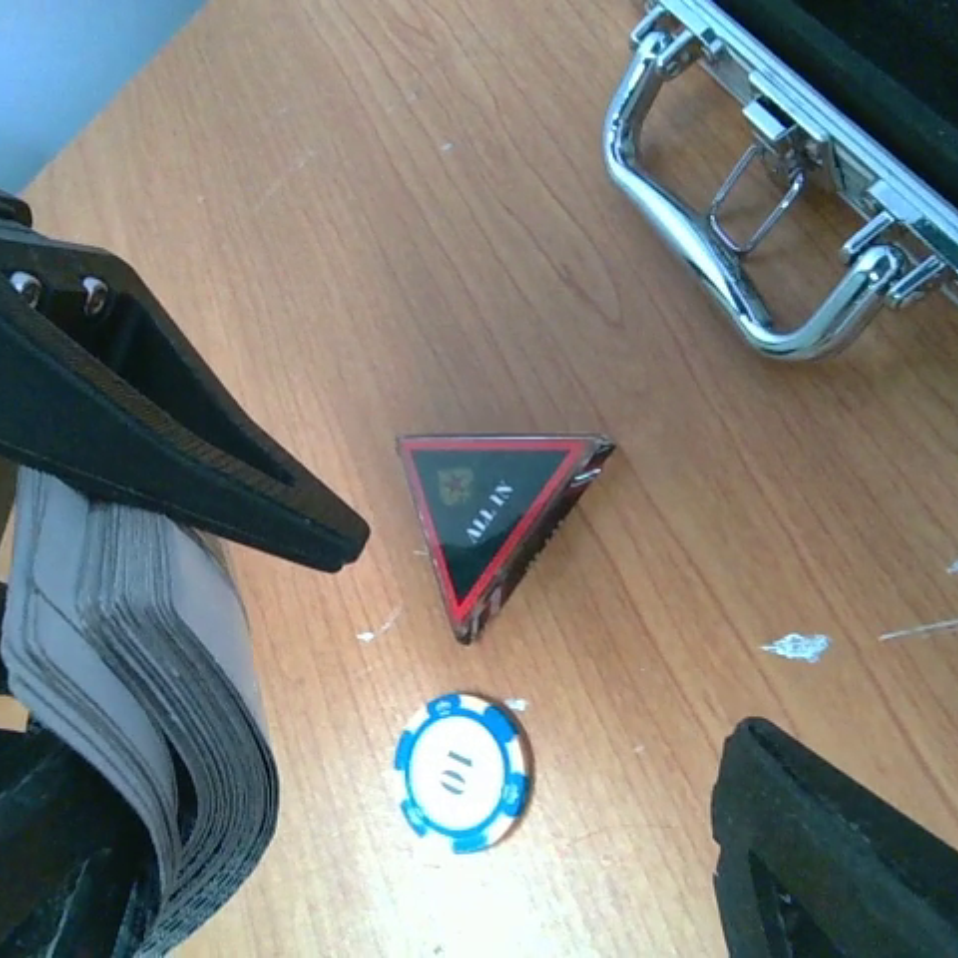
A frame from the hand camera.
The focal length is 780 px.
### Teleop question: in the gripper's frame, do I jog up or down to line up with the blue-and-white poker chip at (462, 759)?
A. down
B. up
A.

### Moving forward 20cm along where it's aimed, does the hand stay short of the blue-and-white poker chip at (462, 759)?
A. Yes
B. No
B.

